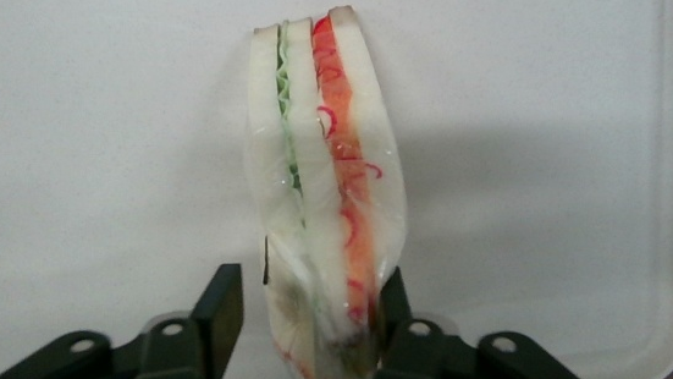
Which horizontal and vertical shift centers the end effector on the tray near x=539, y=21?
A. 10 cm right and 9 cm down
B. 10 cm right and 9 cm up
C. 10 cm left and 9 cm down
D. 10 cm left and 9 cm up
=> B
Which horizontal and vertical shift centers the end effector on the sandwich near x=325, y=166?
A. 1 cm right and 4 cm up
B. 1 cm right and 4 cm down
=> A
How far forward until the jaws are level with the tray near x=539, y=21?
A. 2 cm
B. 1 cm
C. 7 cm
D. 3 cm
=> C
